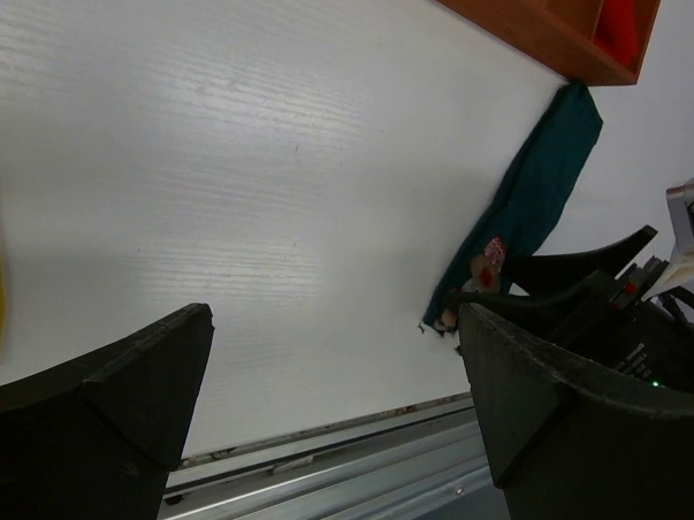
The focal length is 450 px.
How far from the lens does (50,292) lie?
205 millimetres

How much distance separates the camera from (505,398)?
106 mm

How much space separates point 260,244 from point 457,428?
29.6 centimetres

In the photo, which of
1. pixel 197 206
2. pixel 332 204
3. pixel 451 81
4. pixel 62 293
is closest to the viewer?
pixel 62 293

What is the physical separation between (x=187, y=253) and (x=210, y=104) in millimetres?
77

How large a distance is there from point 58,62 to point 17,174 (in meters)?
0.049

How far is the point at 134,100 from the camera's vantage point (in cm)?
20.6

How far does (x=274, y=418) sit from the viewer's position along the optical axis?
11.86 inches

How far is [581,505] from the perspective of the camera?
7.4 cm

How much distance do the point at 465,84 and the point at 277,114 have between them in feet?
0.507

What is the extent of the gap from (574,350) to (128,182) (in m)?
0.271

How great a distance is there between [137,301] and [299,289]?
0.096 m

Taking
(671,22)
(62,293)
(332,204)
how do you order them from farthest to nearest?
1. (671,22)
2. (332,204)
3. (62,293)

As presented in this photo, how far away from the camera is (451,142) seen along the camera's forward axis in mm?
333

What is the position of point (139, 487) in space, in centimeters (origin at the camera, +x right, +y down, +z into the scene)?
(-4.7, 5.1, 10.0)

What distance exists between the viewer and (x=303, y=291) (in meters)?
0.289

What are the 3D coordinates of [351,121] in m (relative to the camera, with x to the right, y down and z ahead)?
(0.003, -0.085, 0.277)

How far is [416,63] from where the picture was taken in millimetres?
295

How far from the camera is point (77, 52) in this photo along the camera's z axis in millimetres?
188

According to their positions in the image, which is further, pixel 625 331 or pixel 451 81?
pixel 451 81

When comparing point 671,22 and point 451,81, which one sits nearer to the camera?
point 451,81

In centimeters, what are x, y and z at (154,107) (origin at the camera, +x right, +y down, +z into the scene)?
(-9.0, -7.2, 21.1)

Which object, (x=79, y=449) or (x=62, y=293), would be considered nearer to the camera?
(x=79, y=449)
